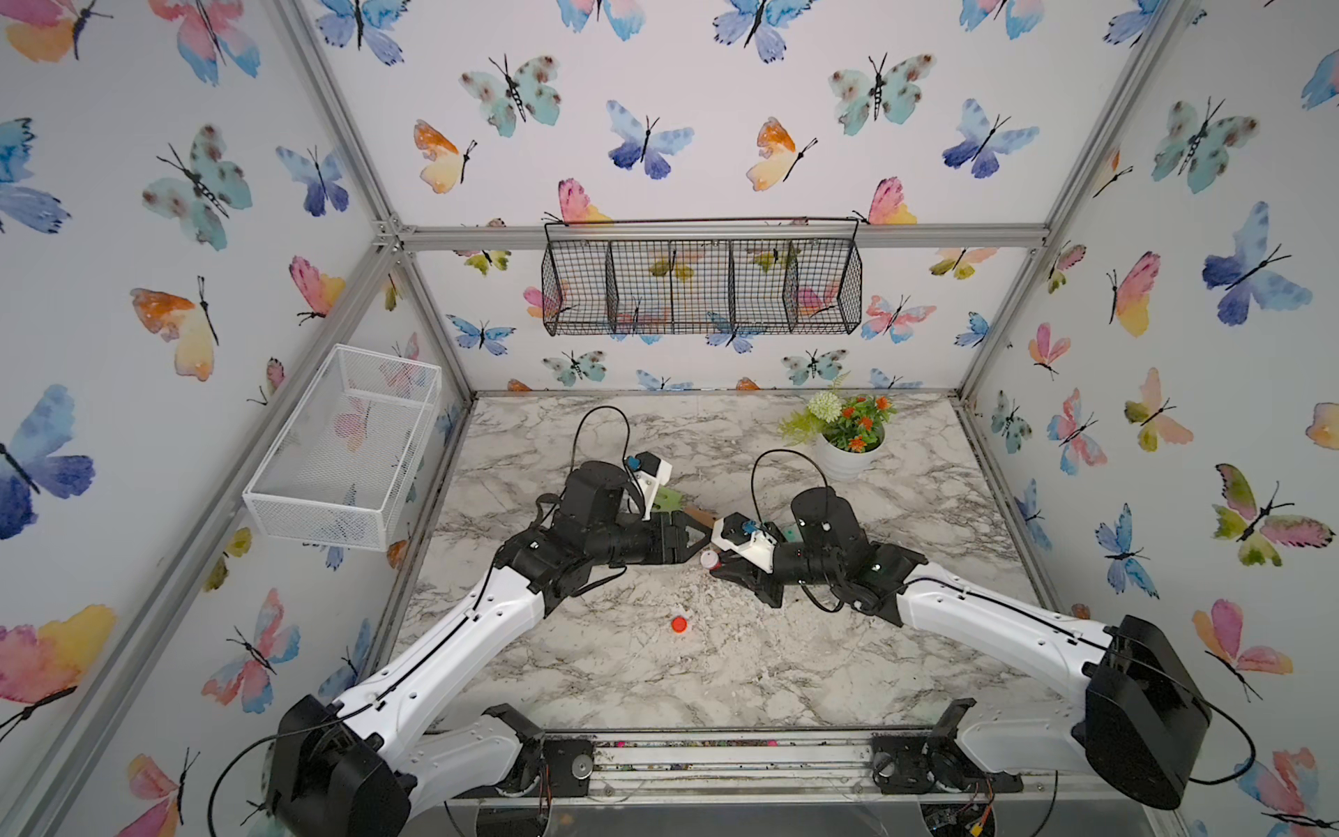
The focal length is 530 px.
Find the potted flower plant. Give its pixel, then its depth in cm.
(846, 431), 99.7 cm
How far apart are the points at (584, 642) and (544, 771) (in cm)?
18.6
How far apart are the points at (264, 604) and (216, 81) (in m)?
0.656
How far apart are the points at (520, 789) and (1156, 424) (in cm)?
100.3
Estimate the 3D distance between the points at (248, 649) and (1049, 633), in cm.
91.6
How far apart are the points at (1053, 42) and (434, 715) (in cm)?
113.7
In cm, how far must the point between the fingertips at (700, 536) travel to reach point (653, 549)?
10.3
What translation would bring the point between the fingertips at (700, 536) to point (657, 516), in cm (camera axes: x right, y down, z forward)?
-5.6, -4.1, -8.7
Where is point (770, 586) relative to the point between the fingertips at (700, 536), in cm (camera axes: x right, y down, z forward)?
9.1, 5.6, -5.3
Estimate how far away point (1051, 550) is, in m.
0.996
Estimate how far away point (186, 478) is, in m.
0.597
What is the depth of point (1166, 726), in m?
0.438
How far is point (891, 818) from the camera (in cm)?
71.8
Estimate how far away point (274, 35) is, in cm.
70.5
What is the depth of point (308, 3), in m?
0.711
